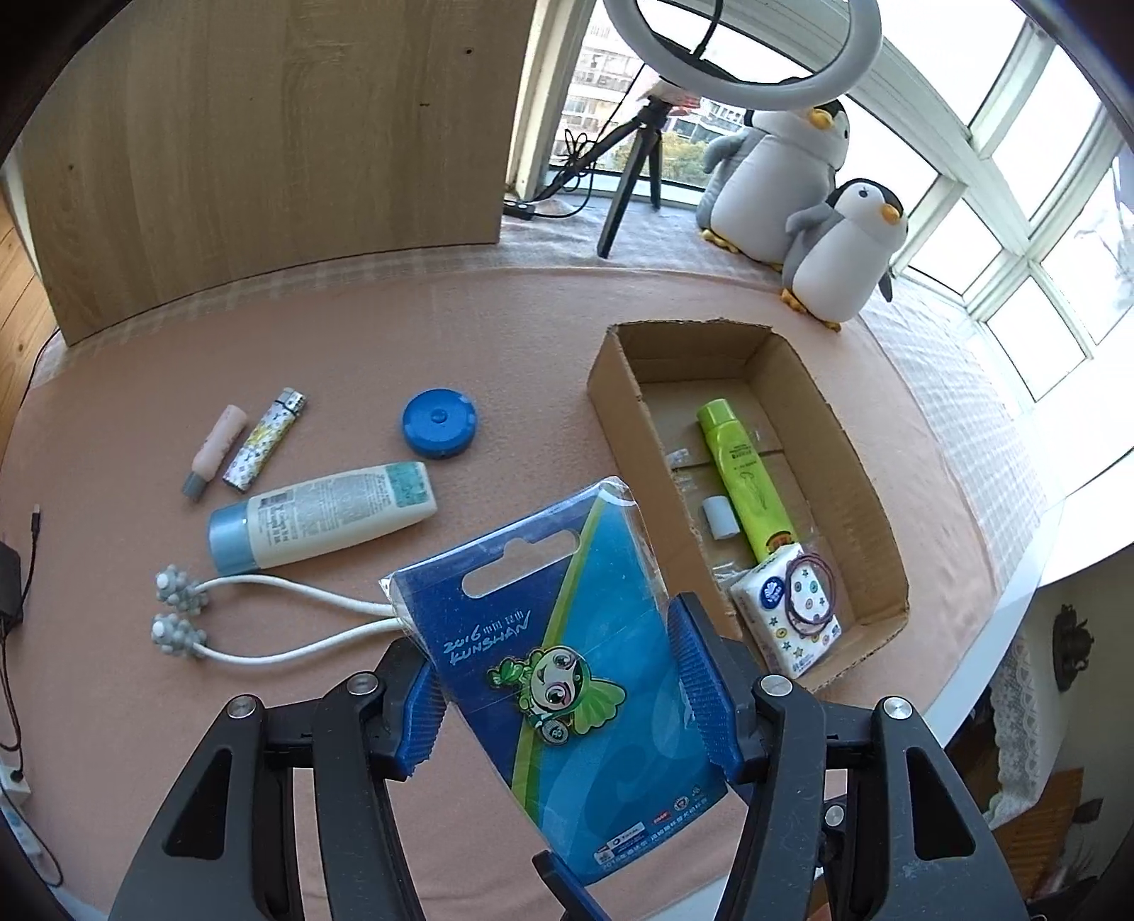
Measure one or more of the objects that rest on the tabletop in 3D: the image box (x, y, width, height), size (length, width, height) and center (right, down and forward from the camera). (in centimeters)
- white blue squeeze tube: [208, 461, 229, 115]; [14.5, 4.3, 2.9]; [-14.6, 3.5, 22.4] cm

